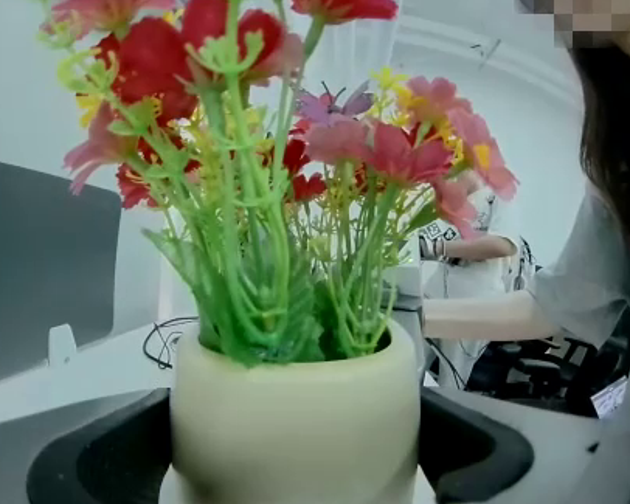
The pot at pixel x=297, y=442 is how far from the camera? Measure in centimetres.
4.5cm.
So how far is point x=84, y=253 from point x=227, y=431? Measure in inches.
14.7in.
